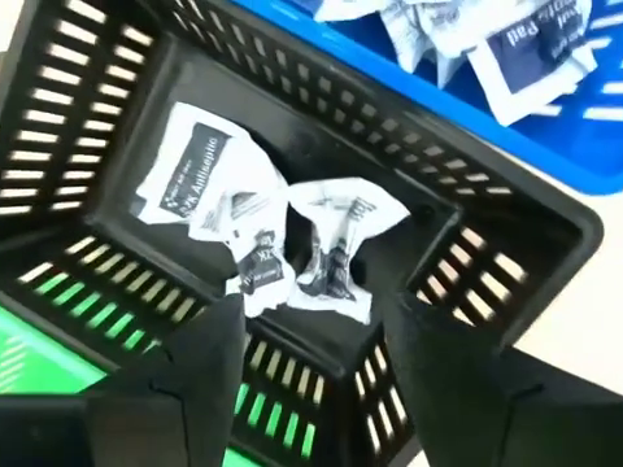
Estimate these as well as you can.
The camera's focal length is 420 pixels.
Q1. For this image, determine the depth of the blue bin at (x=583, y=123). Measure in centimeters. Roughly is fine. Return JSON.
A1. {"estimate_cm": 12}

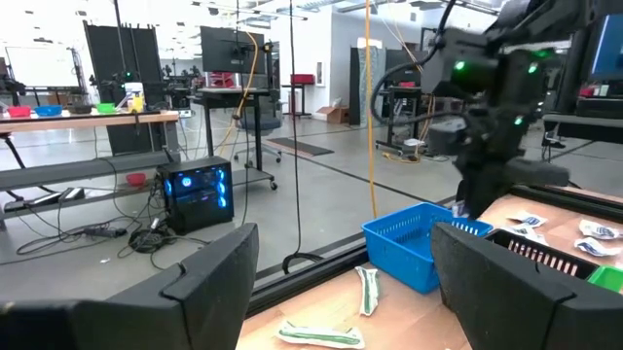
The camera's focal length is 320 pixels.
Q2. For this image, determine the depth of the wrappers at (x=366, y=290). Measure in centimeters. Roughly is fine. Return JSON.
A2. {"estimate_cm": 37}

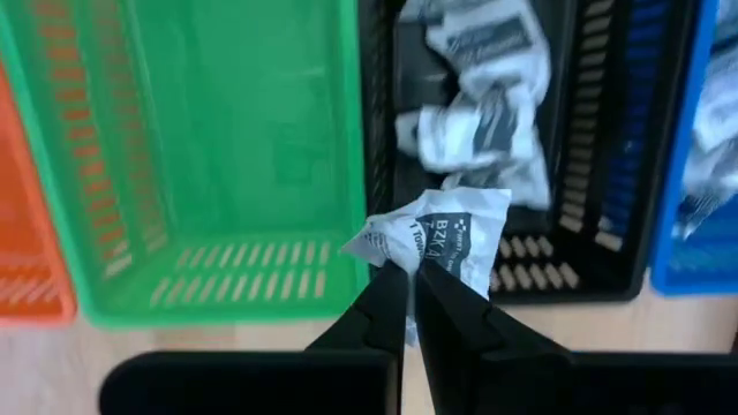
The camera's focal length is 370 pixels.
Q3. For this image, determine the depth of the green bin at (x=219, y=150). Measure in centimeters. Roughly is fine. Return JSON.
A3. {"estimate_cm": 18}

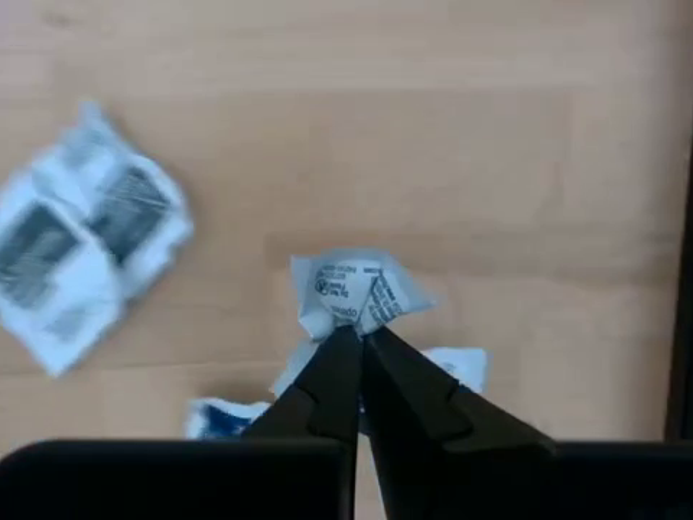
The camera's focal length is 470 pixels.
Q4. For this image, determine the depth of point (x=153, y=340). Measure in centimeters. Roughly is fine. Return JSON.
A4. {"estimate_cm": 16}

